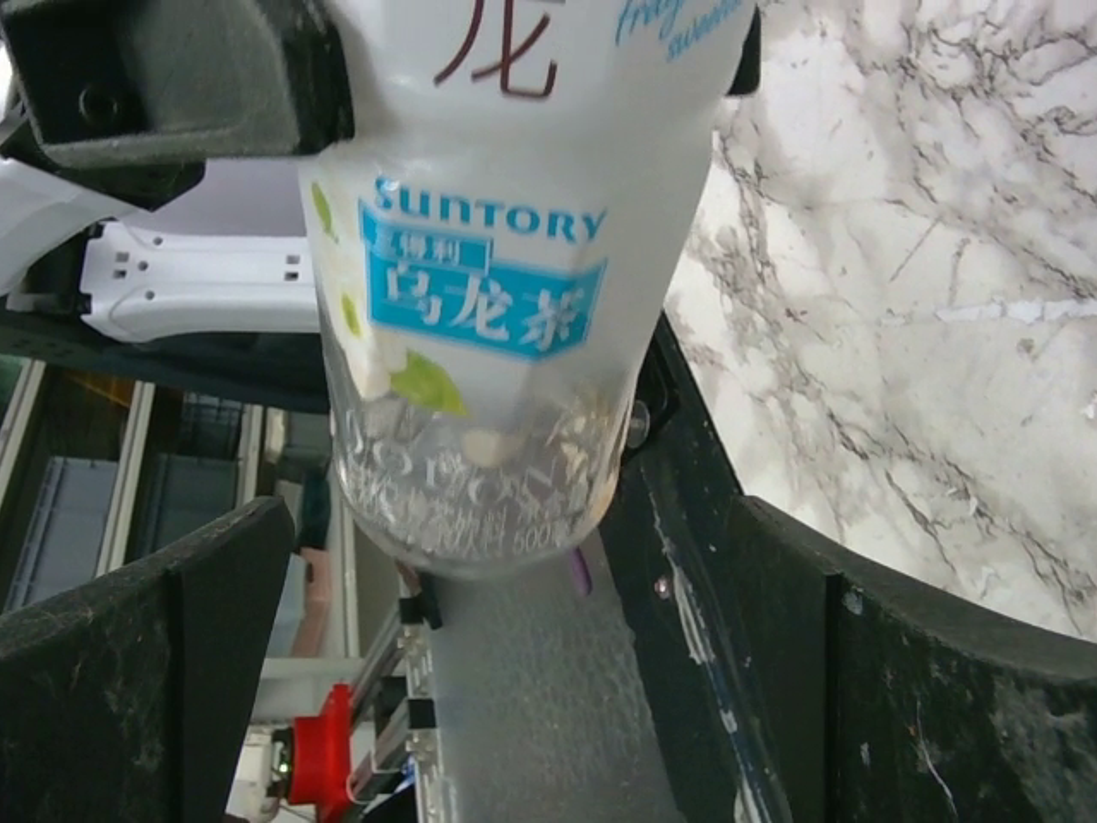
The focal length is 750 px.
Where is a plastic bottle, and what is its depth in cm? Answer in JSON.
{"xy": [503, 198], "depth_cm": 8.8}
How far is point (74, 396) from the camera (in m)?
2.25
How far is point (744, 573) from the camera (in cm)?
13.8
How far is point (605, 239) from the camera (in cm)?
9.4
